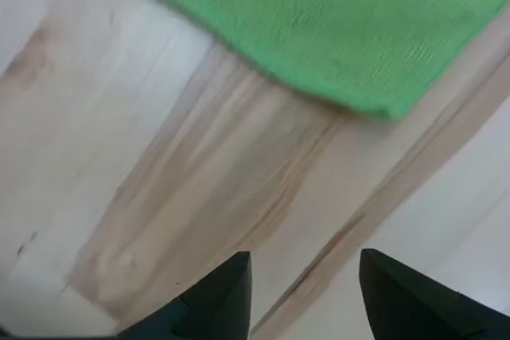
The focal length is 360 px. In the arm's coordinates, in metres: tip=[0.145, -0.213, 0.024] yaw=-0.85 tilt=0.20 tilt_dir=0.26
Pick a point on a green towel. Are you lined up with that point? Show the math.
Green towel: pixel (362, 51)
Spot straight below the gripper: (288, 236)
Error right in the picture: about 0.027 m
Error up in the picture: about 0.071 m
Picture right, in the arm's axes = (cos(yaw), sin(yaw)) = (cos(-0.85), sin(-0.85)) = (0.660, -0.751)
Picture up, in the arm's axes = (-sin(yaw), cos(yaw)) = (0.751, 0.660)
Move = error right * picture right + error up * picture up = 0.027 * (0.660, -0.751) + 0.071 * (0.751, 0.660) = (0.071, 0.027) m
Goal = tip + move = (0.145, -0.213) + (0.071, 0.027) = (0.216, -0.186) m
Length of the move = sqrt(0.071^2 + 0.027^2) = 0.076 m
Lined up (within 0.02 m)? 0.076 >= 0.02, so no
